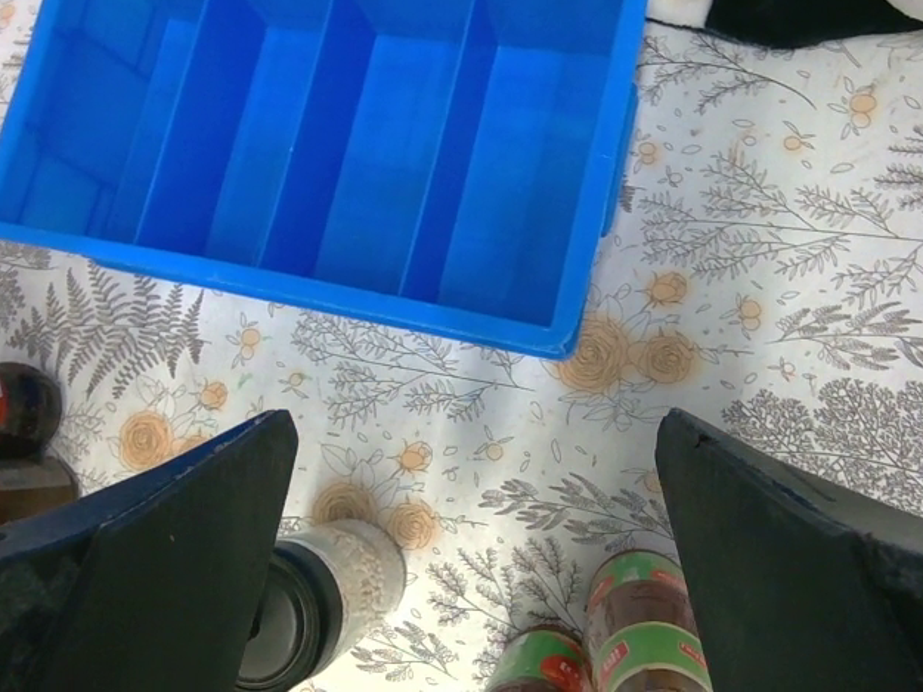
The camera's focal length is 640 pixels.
- sideways move needed to align with the black-capped jar at (322, 595)? Measure in inches.
- left 2.5 in
- The black-capped jar at (322, 595) — how far ahead of the fingertips along the approach axis? Measure in inches.
- about 0.4 in
- Left of the end effector or right of it, where's the sauce bottles at (632, 620)?
- right
